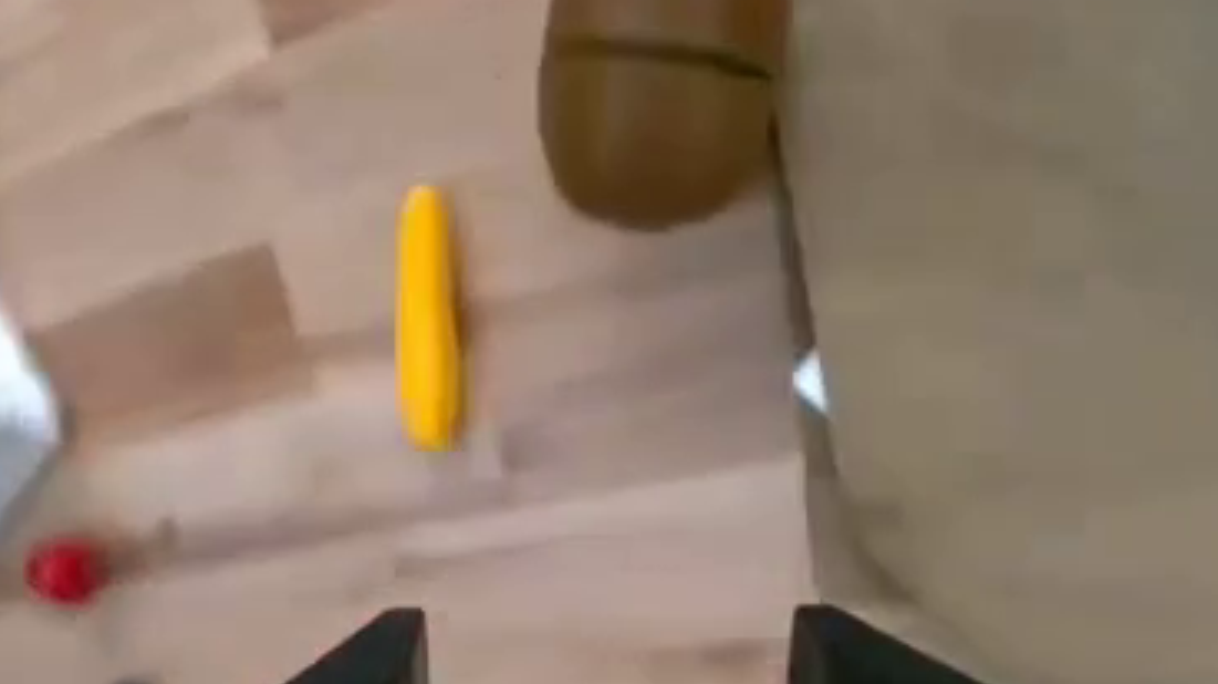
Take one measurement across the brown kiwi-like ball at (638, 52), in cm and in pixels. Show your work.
True size ≈ 4.7 cm
Edges: (545, 42), (782, 69)
Apparent size = √((782 − 545)² + (69 − 42)²) = 239 px
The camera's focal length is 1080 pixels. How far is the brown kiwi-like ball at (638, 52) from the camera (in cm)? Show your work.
Depth = focal length × true size ÷ apparent size = 1080 × 4.7 ÷ 239 = 21.2 cm
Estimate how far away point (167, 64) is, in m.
0.298
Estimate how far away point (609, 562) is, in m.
0.283
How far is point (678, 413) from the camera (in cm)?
26.5
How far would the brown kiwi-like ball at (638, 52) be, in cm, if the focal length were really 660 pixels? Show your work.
Depth = focal length × true size ÷ apparent size = 660 × 4.7 ÷ 239 = 13.0 cm
